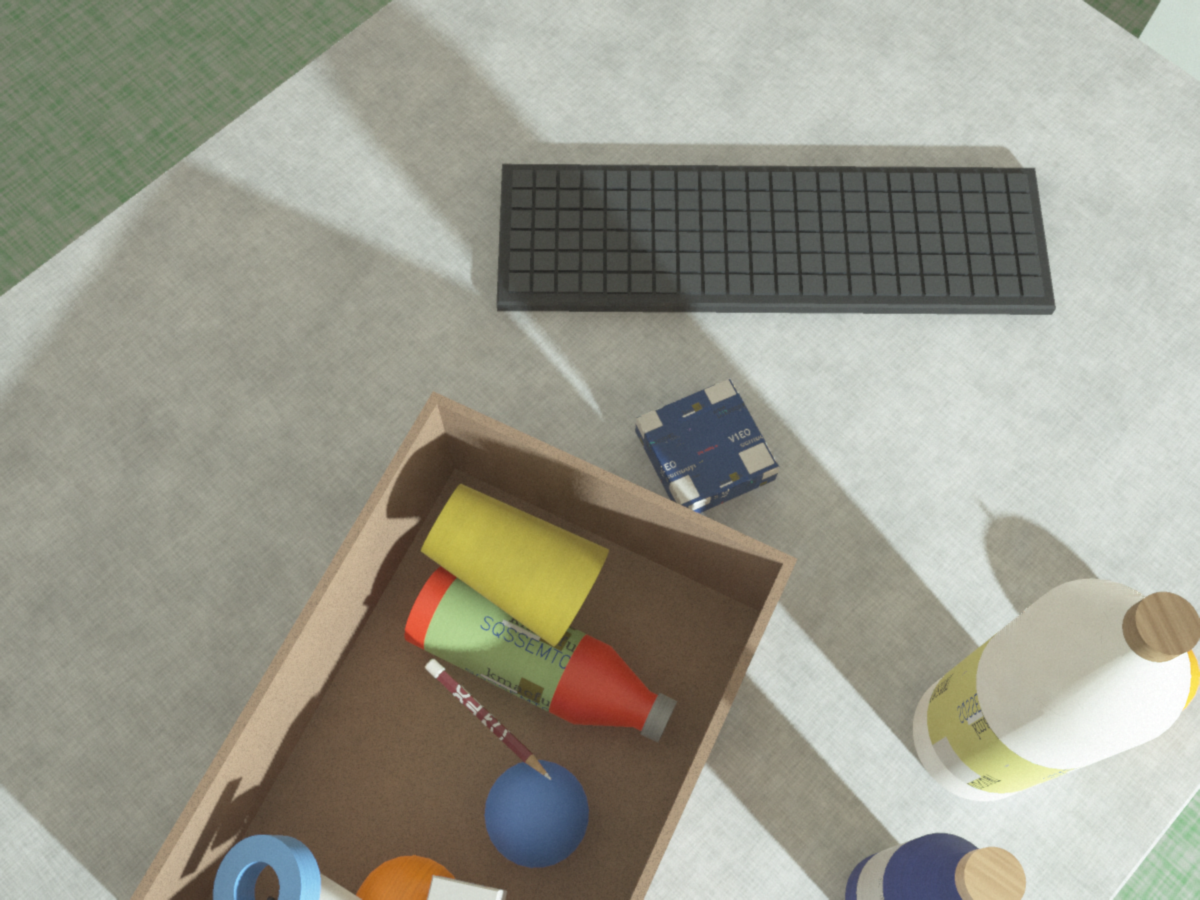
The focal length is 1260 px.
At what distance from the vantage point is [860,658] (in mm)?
887

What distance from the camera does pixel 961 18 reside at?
1.099 metres

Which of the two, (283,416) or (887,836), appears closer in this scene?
(887,836)

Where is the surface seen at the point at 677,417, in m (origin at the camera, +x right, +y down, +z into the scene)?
(0.057, -0.024, 0.926)

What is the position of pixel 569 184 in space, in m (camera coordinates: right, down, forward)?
(-0.024, -0.213, 1.013)

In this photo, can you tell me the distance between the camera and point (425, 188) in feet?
3.381

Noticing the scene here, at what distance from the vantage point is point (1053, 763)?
69.6 centimetres

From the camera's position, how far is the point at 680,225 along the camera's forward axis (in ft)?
3.278

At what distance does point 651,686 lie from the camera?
0.876 metres

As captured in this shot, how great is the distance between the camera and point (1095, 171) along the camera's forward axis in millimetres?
1041

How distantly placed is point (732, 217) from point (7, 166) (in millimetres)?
1233

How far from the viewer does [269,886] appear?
0.825m

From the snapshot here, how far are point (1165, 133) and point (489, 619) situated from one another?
27.52 inches

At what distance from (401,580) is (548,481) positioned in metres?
0.136

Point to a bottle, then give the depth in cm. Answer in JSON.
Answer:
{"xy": [532, 663], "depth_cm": 82.5}

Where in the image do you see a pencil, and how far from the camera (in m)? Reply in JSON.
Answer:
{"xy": [484, 716], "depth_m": 0.806}

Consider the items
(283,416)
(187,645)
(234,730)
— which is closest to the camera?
(234,730)

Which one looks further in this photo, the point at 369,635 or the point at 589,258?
the point at 589,258

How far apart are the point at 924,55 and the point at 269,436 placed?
636 millimetres
